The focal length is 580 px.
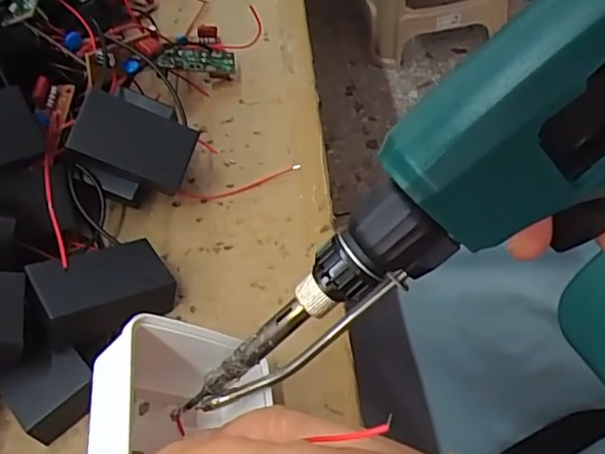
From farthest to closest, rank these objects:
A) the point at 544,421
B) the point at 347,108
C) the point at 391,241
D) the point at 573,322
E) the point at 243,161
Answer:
the point at 347,108
the point at 544,421
the point at 243,161
the point at 573,322
the point at 391,241

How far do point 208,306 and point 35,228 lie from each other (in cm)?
8.0

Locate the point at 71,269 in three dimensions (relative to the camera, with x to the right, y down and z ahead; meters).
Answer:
(-0.087, 0.016, 0.218)

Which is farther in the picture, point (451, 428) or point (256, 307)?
point (451, 428)

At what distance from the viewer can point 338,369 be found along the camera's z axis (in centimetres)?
21.3

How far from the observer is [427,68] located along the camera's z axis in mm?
1506

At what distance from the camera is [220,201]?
269 millimetres

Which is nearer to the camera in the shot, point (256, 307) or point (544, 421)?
point (256, 307)

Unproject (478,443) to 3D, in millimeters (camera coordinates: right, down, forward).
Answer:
(121, 148, 396)

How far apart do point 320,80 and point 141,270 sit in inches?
51.05

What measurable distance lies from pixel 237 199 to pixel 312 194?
3.5 cm

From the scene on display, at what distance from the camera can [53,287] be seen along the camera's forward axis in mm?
210

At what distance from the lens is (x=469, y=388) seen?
401 millimetres

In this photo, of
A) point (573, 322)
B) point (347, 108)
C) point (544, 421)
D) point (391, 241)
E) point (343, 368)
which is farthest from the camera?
point (347, 108)

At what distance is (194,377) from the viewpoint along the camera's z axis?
0.201 metres

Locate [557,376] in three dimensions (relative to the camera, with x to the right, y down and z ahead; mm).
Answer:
(170, 100, 386)

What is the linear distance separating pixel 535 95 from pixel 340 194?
1.145 m

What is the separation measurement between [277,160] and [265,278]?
0.222 ft

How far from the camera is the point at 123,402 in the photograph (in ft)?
0.521

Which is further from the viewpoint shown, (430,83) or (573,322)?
(430,83)

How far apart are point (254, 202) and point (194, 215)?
29mm

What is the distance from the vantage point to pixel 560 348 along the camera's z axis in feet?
1.263

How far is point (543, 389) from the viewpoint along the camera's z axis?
389 mm
